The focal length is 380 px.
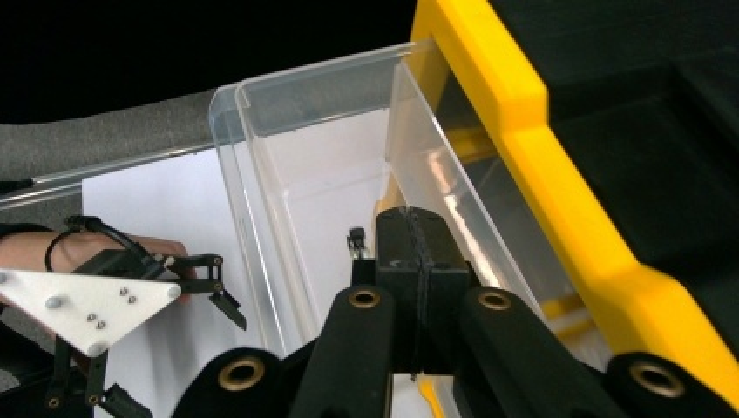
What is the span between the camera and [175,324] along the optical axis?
0.38m

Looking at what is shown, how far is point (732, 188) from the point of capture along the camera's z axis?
0.384 ft

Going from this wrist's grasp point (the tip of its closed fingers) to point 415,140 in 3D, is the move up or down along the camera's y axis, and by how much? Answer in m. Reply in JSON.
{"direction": "up", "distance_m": 0.037}

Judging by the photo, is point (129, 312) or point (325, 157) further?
point (129, 312)

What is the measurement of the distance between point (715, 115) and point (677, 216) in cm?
3.9

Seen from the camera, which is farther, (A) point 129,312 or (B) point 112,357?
(B) point 112,357

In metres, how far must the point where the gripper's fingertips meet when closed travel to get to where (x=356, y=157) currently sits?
0.10

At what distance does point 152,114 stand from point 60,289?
1.13m

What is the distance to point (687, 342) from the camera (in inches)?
3.59

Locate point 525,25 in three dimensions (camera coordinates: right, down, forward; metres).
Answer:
(0.055, -0.065, 0.133)

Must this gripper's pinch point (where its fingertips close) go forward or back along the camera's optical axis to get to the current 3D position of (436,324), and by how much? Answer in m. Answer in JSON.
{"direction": "back", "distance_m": 0.035}

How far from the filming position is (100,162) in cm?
113.5

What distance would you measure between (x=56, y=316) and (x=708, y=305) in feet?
1.00

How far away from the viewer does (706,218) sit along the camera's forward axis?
0.367 ft

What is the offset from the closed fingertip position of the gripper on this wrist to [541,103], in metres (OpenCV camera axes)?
(0.046, -0.040, 0.009)

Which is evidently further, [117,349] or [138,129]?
[138,129]

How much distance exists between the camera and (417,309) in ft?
0.26

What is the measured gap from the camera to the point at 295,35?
41.65 inches

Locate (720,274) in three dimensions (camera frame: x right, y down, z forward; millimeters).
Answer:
(94, 18, 101)

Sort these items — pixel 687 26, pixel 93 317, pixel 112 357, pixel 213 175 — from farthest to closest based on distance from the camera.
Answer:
pixel 213 175 → pixel 112 357 → pixel 93 317 → pixel 687 26

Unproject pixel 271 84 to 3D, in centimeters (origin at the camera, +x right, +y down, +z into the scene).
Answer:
(-3.7, -4.7, 14.4)

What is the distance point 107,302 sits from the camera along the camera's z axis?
0.793 feet

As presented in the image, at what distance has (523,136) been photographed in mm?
122

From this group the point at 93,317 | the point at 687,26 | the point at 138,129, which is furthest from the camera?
the point at 138,129

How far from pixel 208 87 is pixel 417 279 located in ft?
4.03

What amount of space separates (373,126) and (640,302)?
0.429 ft

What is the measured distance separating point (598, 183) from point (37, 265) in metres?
0.36
